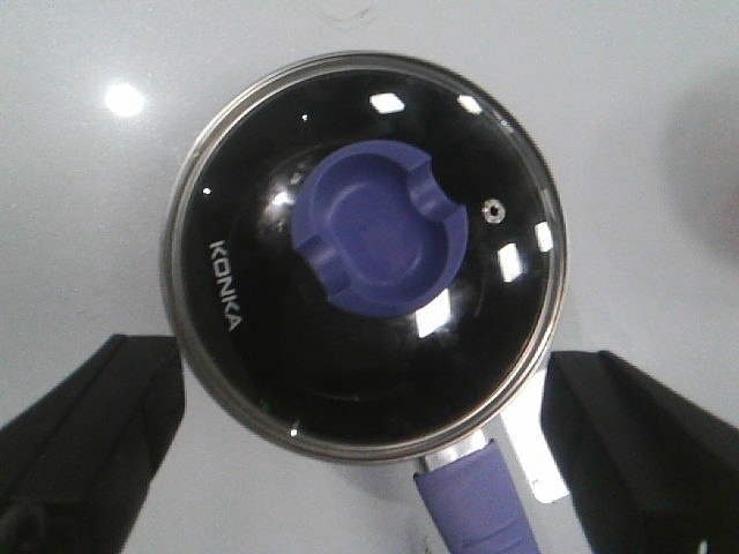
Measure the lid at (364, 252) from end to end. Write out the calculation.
Physical size ≈ 17.3 cm
Edge pixels: (364, 53), (364, 459)
Apparent size = 459 - 53 = 406 px
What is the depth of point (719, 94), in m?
0.36
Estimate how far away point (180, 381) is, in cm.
10.1
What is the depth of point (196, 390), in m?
0.32
